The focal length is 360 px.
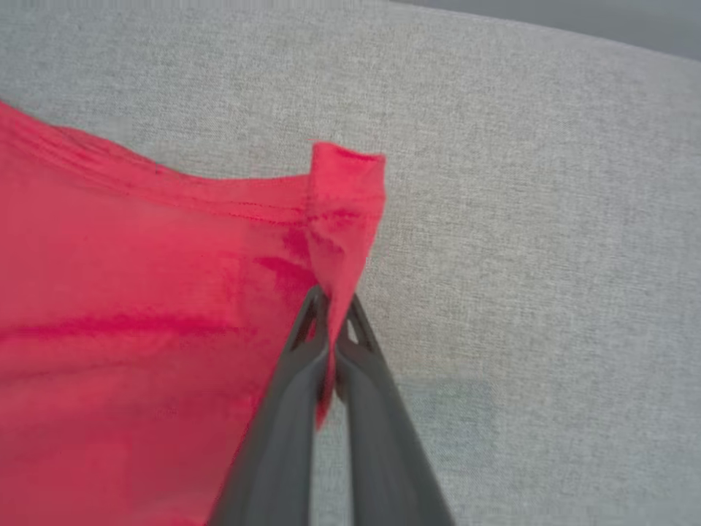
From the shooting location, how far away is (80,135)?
150 mm

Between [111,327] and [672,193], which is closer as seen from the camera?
[111,327]

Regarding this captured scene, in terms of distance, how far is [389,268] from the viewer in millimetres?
166

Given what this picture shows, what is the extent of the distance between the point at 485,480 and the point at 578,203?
13.8 centimetres

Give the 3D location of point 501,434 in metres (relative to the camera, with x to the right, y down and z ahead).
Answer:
(0.069, 0.078, 0.170)

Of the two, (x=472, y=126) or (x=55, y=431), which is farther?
(x=472, y=126)

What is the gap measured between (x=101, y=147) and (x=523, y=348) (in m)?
0.214

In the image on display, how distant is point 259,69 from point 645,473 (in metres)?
0.271

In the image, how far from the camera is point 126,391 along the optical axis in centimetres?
14.2

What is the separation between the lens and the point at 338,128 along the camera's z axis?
0.555 feet

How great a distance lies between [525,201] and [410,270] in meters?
0.067

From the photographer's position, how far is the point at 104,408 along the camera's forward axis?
13.9 centimetres

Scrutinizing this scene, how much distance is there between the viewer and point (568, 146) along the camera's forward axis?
0.186 m

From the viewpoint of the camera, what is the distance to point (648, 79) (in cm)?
20.1

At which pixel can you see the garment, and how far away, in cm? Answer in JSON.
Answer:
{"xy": [71, 292], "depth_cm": 13.9}

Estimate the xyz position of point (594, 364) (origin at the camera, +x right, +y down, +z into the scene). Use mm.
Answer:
(116, 48, 179)

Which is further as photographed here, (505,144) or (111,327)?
(505,144)

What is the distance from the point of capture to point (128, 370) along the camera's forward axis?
0.467 feet
